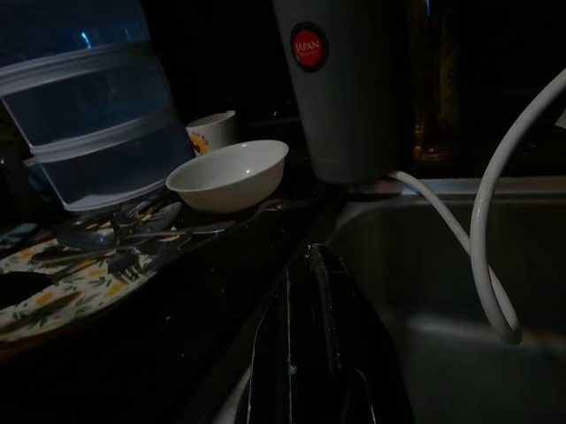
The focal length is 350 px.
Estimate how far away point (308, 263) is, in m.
0.092
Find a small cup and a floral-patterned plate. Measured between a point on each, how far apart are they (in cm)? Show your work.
Small cup: pixel (210, 132), depth ~ 53.8 cm
Floral-patterned plate: pixel (97, 289), depth ~ 28.3 cm
Difference across the image ~ 18.2 cm
Depth difference = 53.8 - 28.3 = 25.5 cm
Distance = sqrt(difference across the image**2 + depth difference**2) = sqrt(18.2**2 + 25.5**2) = 31.3 cm
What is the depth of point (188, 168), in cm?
47.5
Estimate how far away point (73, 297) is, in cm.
27.8
